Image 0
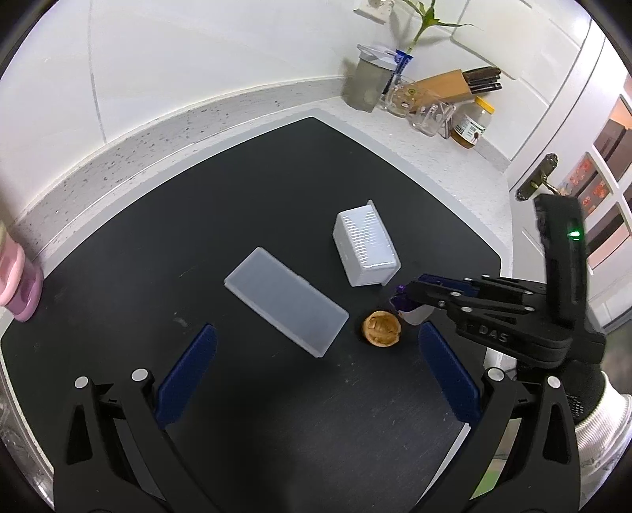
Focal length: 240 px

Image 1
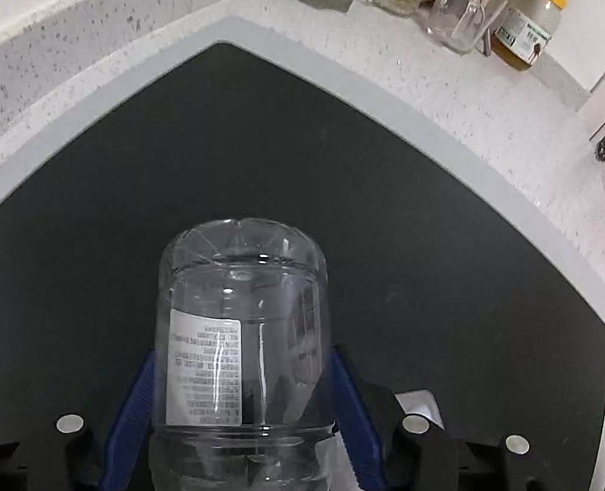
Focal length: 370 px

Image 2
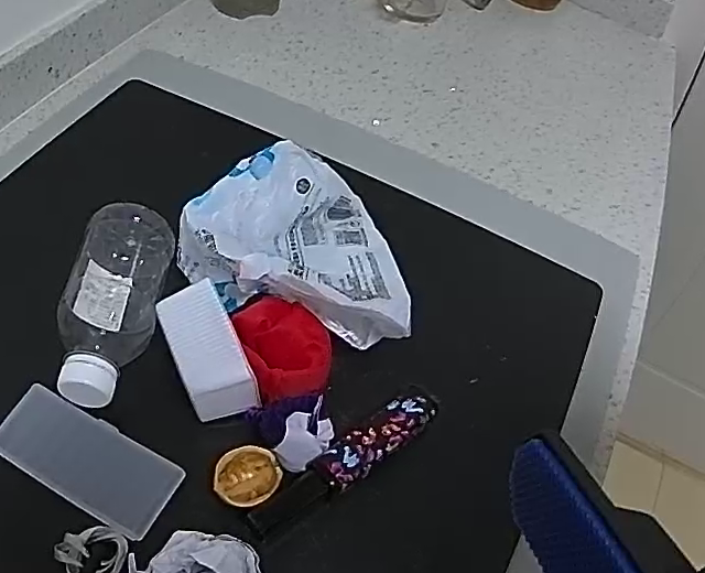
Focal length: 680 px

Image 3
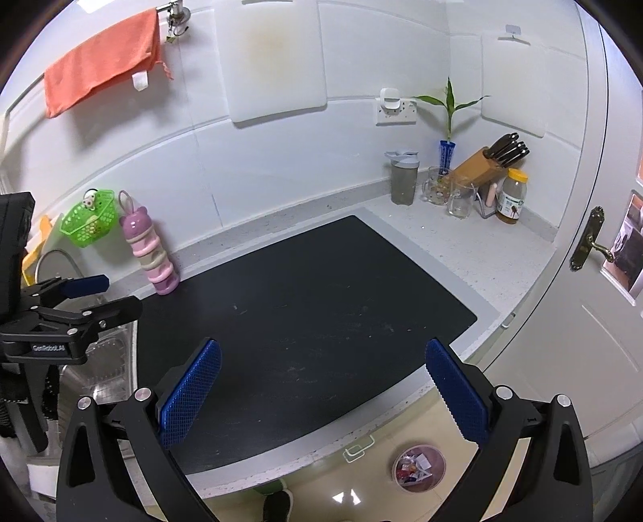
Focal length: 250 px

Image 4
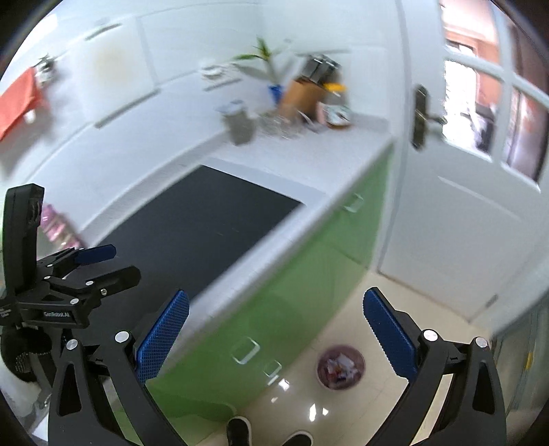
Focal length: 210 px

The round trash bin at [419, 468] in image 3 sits 0.733 m from the camera.
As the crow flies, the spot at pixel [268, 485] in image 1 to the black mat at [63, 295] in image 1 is 0.118 m.
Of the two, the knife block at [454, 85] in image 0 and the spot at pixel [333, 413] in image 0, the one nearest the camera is the spot at pixel [333, 413] in image 0.
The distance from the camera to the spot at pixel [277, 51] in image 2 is 0.636 m.
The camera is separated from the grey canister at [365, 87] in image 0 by 0.452 m.
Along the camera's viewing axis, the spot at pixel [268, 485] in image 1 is 0.080 m out.
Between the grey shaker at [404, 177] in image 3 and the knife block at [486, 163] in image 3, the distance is 0.260 m.
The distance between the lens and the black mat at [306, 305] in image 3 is 0.466 m.
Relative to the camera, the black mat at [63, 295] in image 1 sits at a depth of 0.134 m.
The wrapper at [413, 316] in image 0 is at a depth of 0.214 m.
